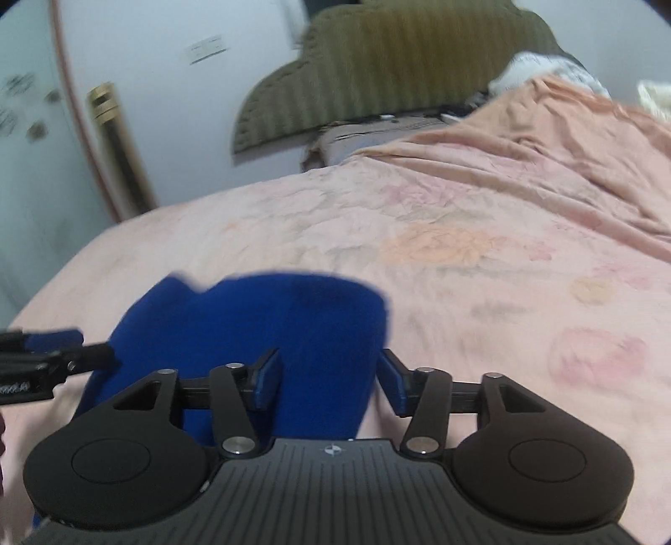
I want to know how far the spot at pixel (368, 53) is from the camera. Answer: 1069 millimeters.
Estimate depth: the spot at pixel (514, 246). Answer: Around 251 millimeters.
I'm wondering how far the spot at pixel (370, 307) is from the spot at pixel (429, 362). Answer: Roughly 52 millimeters.
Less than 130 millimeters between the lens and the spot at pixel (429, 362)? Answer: no
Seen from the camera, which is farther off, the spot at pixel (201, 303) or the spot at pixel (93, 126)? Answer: Farther: the spot at pixel (93, 126)
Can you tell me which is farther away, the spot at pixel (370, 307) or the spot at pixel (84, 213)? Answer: The spot at pixel (84, 213) is the more distant one.
